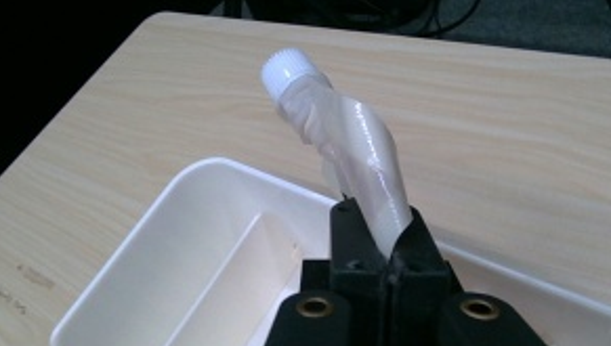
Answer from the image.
Let me check the distance from the spot at pixel 504,57 to the tray located at 154,263.
1) 0.194 m 2) 0.285 m 3) 0.132 m
2
Is the tray located at 154,263 more in the foreground than the spot at pixel 423,265?
1) No 2) Yes
1
If you measured straight from the spot at pixel 588,282 to the spot at pixel 30,319 with a ruler, what would you get?
1) 0.091 m 2) 0.045 m 3) 0.380 m 4) 0.186 m
3
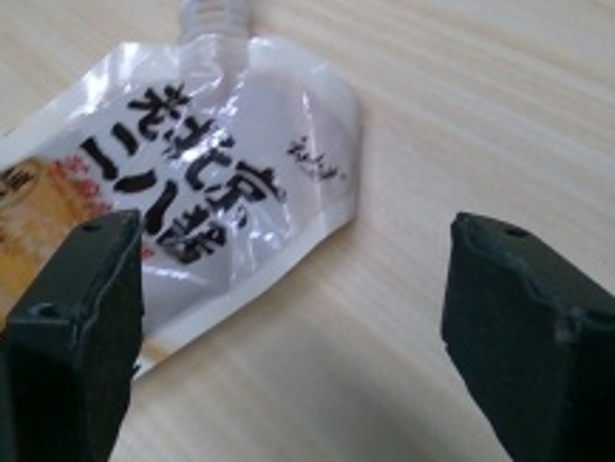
Let me check the distance from the spot at pixel 503,7 to the pouch located at 60,194.
1) 0.476 m 2) 0.208 m 3) 0.315 m 4) 0.138 m
4
Is the spot at pixel 350,318 more in the foreground than the spot at pixel 503,7?
1) Yes 2) No
1
If you measured straight from the spot at pixel 350,318 to the spot at pixel 230,140 with a ruler, what would you get?
1) 0.058 m 2) 0.018 m 3) 0.032 m
1
